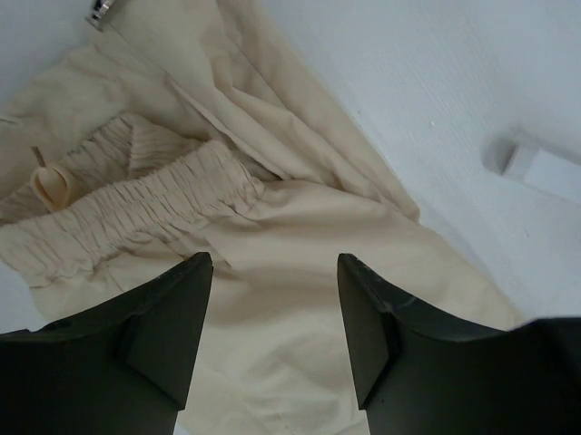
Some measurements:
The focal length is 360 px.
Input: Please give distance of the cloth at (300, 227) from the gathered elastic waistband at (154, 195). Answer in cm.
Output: 10.4 centimetres
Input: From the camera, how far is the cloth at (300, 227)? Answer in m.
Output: 0.267 metres
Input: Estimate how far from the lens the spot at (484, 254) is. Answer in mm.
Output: 324 millimetres
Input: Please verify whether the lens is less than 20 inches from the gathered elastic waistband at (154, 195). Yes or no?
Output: yes
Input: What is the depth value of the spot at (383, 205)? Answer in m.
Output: 0.279 metres
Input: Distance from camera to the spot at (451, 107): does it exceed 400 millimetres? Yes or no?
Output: no
